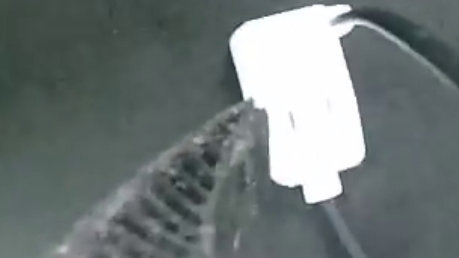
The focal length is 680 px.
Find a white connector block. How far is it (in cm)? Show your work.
Location: (287, 55)
Opposite edges: (287, 13), (310, 203)
Size in pixels = √((310 − 287)² + (203 − 13)²) = 191 px
Actual size ≈ 5.9 cm
Distance = focal length × actual size ÷ size in pixels = 680 × 5.9 ÷ 191 = 21.0 cm
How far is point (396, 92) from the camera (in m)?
0.23
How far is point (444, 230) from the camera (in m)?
0.23
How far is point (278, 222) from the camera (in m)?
0.21
